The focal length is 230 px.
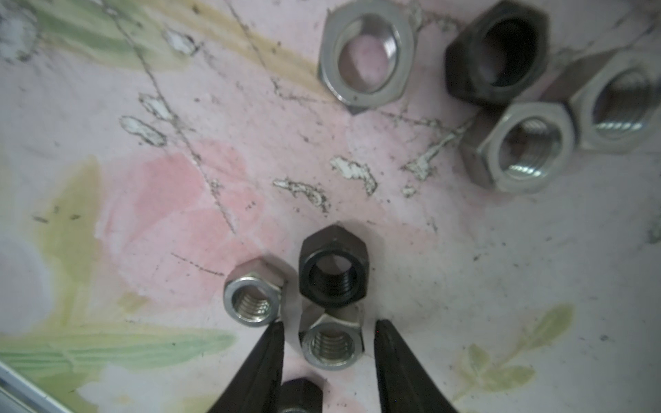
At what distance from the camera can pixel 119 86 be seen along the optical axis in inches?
2.90

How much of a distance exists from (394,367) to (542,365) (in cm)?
8.2

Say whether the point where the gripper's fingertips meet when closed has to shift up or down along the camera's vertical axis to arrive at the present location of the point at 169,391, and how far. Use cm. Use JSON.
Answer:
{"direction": "down", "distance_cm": 3.5}

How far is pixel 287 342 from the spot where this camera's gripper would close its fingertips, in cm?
2.1

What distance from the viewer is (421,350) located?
102 millimetres

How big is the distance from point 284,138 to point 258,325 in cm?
6.6

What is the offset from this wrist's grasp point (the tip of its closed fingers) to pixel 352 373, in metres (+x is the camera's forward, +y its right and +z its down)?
(0.012, 0.011, 0.023)

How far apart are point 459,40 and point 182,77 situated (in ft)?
0.267

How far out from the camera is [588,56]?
64 millimetres

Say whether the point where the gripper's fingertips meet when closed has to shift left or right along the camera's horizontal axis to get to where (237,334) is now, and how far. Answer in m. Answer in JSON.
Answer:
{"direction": "left", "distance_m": 0.040}

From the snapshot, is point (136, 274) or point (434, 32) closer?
point (434, 32)

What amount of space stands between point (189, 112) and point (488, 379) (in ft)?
0.524

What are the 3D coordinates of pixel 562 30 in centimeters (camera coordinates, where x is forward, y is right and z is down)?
(6.6, 6.7, -4.6)

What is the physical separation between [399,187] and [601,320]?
101 millimetres

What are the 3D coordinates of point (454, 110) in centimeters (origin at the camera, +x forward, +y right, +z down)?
(7.3, 4.0, -2.7)

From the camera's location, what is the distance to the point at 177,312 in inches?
3.91

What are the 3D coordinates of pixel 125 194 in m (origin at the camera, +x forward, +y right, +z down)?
(0.084, -0.074, -0.003)

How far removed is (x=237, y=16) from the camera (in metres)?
0.067

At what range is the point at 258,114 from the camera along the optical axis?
0.075 metres

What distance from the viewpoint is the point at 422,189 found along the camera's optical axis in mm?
81

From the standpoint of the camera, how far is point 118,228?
88mm

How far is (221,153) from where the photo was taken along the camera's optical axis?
0.079 meters

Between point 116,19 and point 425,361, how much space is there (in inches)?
6.37

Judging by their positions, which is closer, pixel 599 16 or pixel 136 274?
pixel 599 16
